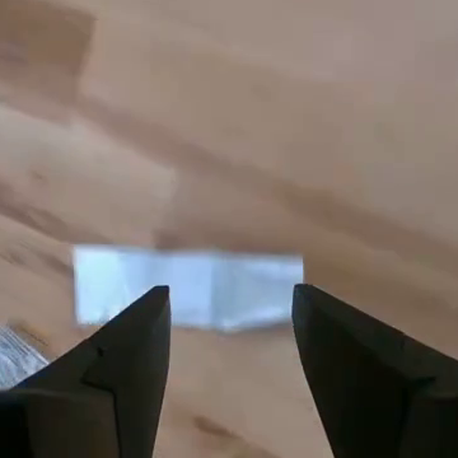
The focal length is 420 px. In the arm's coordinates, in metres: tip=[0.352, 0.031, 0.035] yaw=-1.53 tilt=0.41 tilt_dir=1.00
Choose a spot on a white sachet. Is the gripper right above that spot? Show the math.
White sachet: pixel (188, 286)
Where the gripper would land: (268, 267)
Gap right in the picture ≈ -0.029 m
Gap up in the picture ≈ -0.009 m
Picture right, in the arm's axes = (cos(yaw), sin(yaw)) = (cos(-1.53), sin(-1.53)) = (0.041, -0.999)
Picture up, in the arm's axes = (-sin(yaw), cos(yaw)) = (0.999, 0.041)
Move = gap right × picture right + gap up × picture up = -0.029 × (0.041, -0.999) + (-0.009) × (0.999, 0.041) = (-0.010, 0.029) m
Target = tip + move = (0.352, 0.031) + (-0.010, 0.029) = (0.342, 0.060) m
Distance to move = √((-0.010)² + 0.029²) = 0.031 m
Lined up (within 0.02 m)? 0.031 ≥ 0.02, so no
